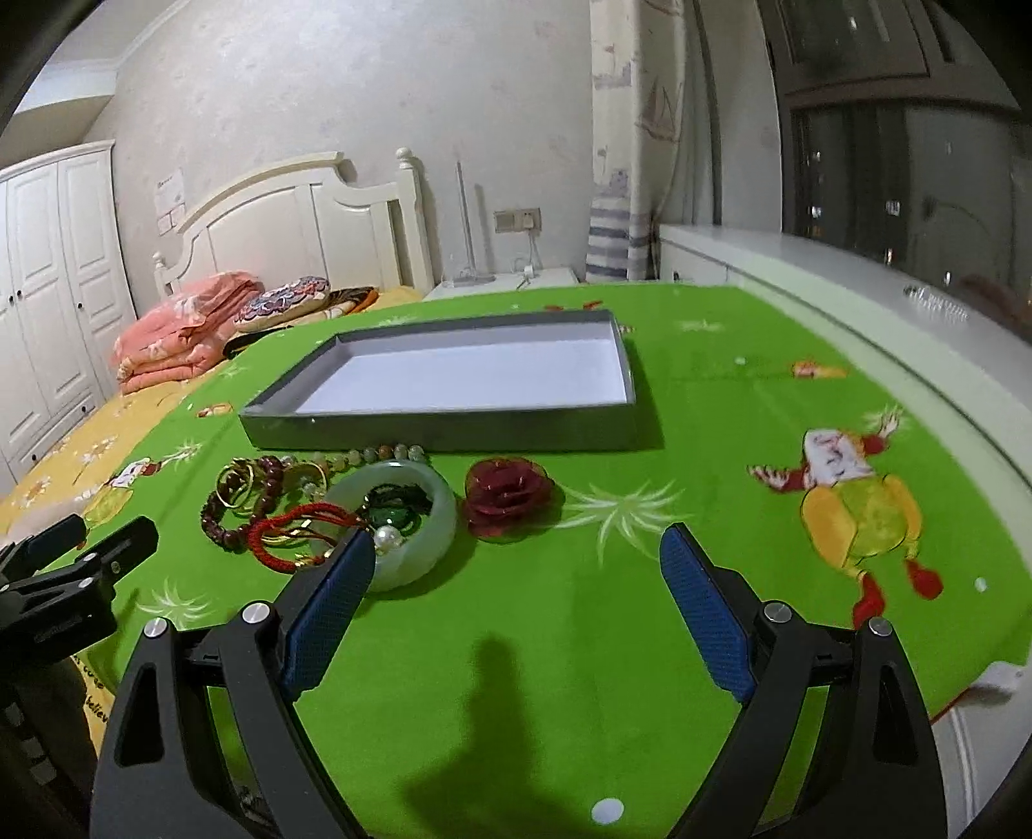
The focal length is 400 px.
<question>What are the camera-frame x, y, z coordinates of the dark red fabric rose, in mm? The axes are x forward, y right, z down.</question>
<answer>186, -5, 30</answer>
